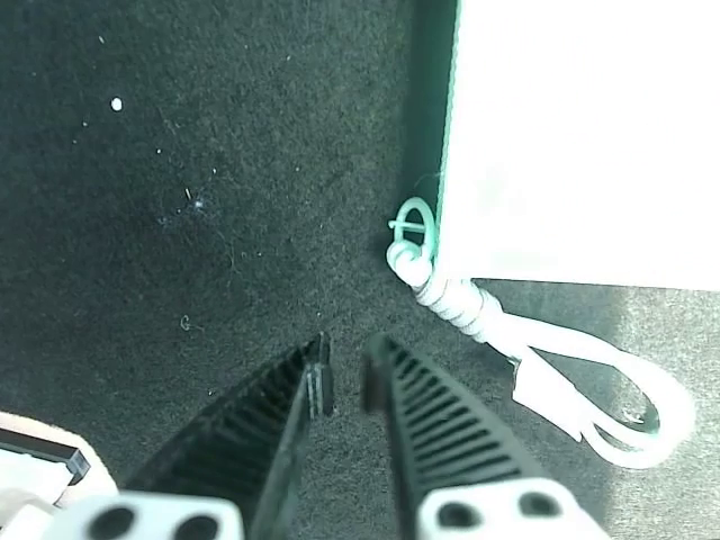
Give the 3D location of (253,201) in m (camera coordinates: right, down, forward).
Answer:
(-0.041, -0.023, 0.172)

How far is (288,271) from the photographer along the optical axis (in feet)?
0.604

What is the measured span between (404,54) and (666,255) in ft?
0.347

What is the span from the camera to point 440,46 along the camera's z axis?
0.485ft

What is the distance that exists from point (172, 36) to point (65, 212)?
0.074 m

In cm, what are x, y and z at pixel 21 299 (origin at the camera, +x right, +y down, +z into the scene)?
(-13.7, 1.1, 19.8)

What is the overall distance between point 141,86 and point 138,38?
0.014m

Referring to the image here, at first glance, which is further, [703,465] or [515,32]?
[703,465]

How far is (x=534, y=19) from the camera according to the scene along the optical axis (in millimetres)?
139

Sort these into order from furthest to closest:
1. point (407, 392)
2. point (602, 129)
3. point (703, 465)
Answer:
point (703, 465), point (602, 129), point (407, 392)

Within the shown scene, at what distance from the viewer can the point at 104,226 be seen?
0.590ft

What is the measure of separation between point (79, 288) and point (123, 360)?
1.36 inches

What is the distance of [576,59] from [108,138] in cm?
14.6

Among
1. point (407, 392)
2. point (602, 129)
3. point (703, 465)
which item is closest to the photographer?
point (407, 392)

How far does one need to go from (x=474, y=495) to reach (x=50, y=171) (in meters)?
0.170

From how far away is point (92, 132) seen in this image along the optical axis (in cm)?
16.5

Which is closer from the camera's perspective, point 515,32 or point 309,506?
point 515,32

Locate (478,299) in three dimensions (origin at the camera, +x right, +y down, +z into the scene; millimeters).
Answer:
(36, 10, 175)

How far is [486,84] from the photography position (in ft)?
0.478

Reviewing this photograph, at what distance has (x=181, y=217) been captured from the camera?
0.177m

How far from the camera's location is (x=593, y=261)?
16.5 cm

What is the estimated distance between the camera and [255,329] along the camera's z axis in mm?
197
